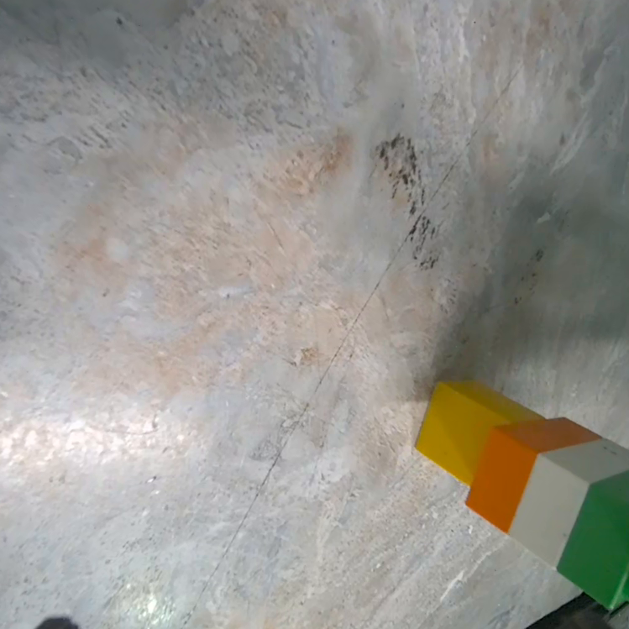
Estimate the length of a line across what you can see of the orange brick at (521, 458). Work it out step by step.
Actual span ≈ 5.0 cm
Edges: (472, 509), (560, 418)
Span in the image = √((560 − 472)² + (509 − 418)²) = 127 px
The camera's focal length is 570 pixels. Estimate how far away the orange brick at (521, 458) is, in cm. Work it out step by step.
Depth = focal length × actual span ÷ span in the image = 570 × 5.0 ÷ 127 = 22.4 cm
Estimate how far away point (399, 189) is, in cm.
19.5
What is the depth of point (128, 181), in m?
0.135
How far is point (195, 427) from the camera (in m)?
0.172
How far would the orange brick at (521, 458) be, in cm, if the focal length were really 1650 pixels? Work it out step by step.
Depth = focal length × actual span ÷ span in the image = 1650 × 5.0 ÷ 127 = 65.0 cm
